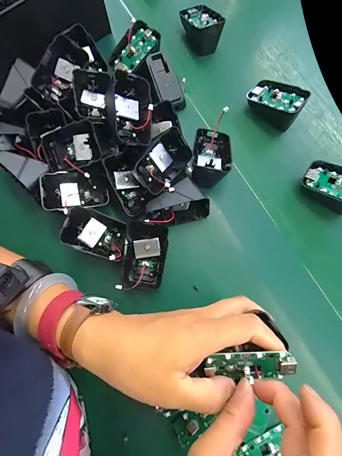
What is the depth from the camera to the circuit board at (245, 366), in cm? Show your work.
Edge pixels: (203, 368), (297, 365)
True size parallel to the image plane ≈ 6.8 cm
Apparent size = √((297 − 203)² + (368 − 365)²) = 94 px
Focal length ≈ 260 px
Depth = focal length × true size ÷ apparent size = 260 × 6.8 ÷ 94 = 18.8 cm
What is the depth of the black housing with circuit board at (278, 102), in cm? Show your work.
Edge pixels: (251, 88), (296, 118)
True size parallel to the image plane ≈ 7.0 cm
Apparent size = √((296 − 251)² + (118 − 88)²) = 54 px
Depth = focal length × true size ÷ apparent size = 260 × 7.0 ÷ 54 = 33.7 cm
